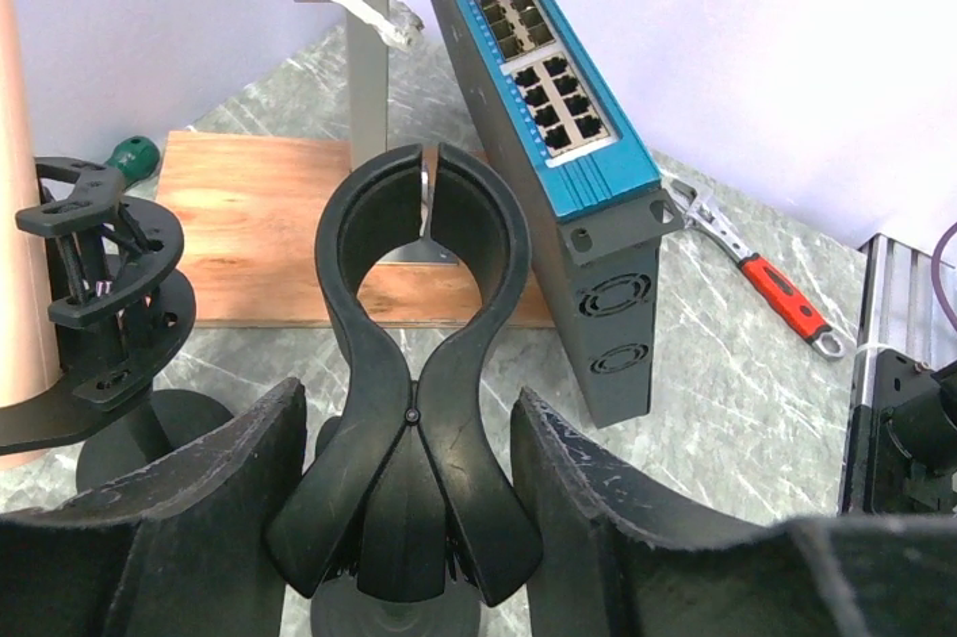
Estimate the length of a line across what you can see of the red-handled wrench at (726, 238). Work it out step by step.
True size ≈ 27.2 cm
Endpoints: (667, 172), (834, 360)
Apparent size = sqrt((834 - 667)^2 + (360 - 172)^2) = 251 px
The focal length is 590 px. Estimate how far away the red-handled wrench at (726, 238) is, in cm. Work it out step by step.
Distance from the camera = focal length * true size / apparent size = 590 * 27.2 / 251 = 63.9 cm
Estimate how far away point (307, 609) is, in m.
0.375
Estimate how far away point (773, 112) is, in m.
0.656
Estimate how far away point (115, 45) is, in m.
0.484
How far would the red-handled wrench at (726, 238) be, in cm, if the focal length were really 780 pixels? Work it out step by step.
Distance from the camera = focal length * true size / apparent size = 780 * 27.2 / 251 = 84.5 cm
